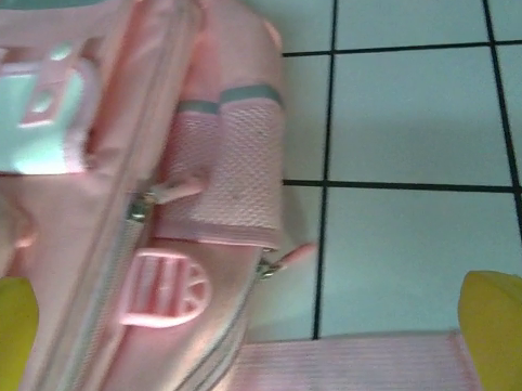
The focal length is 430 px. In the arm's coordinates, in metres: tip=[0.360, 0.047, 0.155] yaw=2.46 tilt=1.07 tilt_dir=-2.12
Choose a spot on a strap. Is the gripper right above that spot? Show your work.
Strap: at (354, 363)
Spot straight below the gripper: (315, 365)
Error right in the picture ≈ 0.019 m
Error up in the picture ≈ 0.000 m
Picture right, in the arm's axes = (cos(yaw), sin(yaw)) = (cos(2.46), sin(2.46)) = (-0.777, 0.630)
Picture up, in the arm's axes = (-sin(yaw), cos(yaw)) = (-0.630, -0.777)
Move = error right × picture right + error up × picture up = 0.019 × (-0.777, 0.630) + 0.000 × (-0.630, -0.777) = (-0.015, 0.012) m
Target = tip + move = (0.360, 0.047) + (-0.015, 0.012) = (0.345, 0.059) m
Distance to move = √((-0.015)² + 0.012²) = 0.019 m
Lined up (within 0.02 m)? 0.019 < 0.02, so yes
